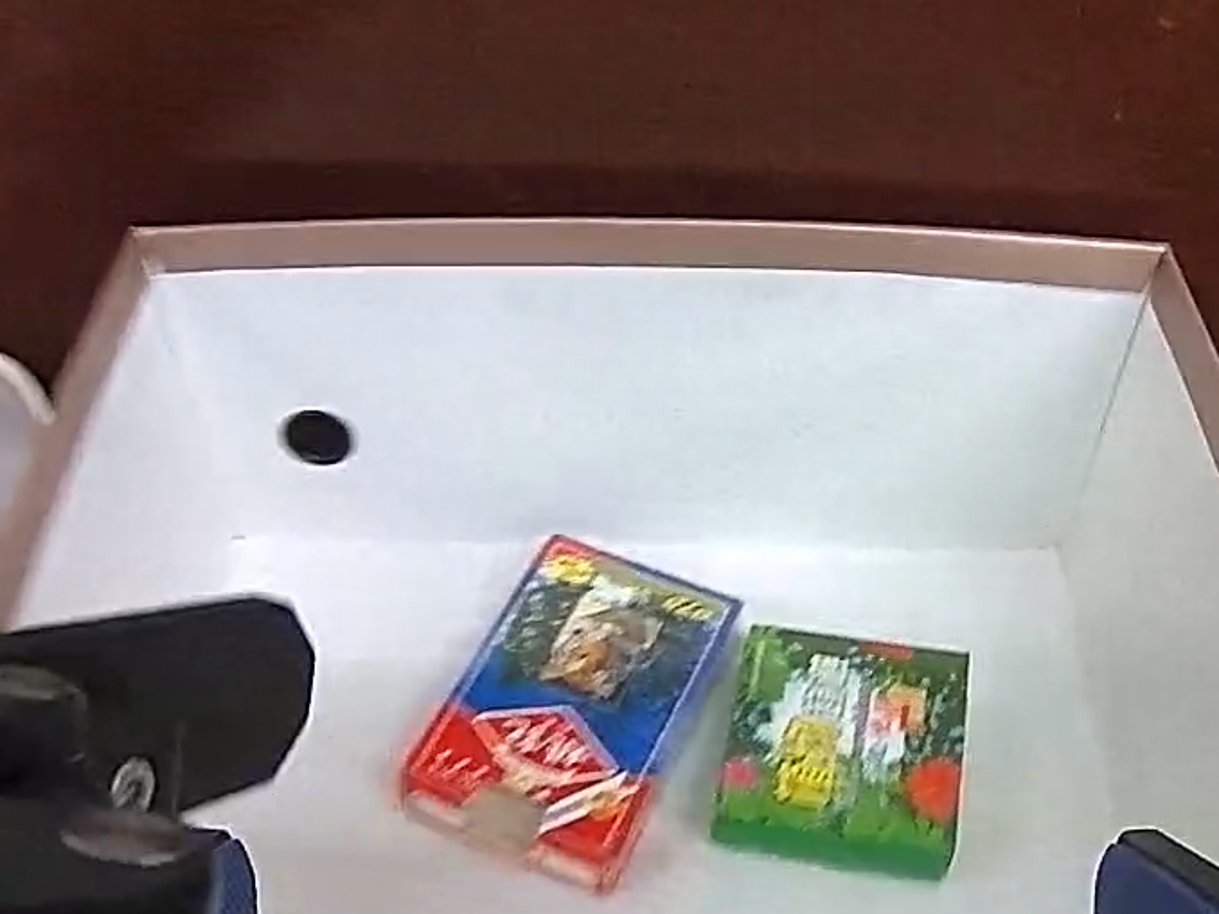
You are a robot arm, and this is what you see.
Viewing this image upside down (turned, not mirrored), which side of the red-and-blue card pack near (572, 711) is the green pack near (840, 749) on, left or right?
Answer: Left
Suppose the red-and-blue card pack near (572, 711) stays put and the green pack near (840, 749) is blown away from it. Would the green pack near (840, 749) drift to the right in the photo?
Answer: Yes
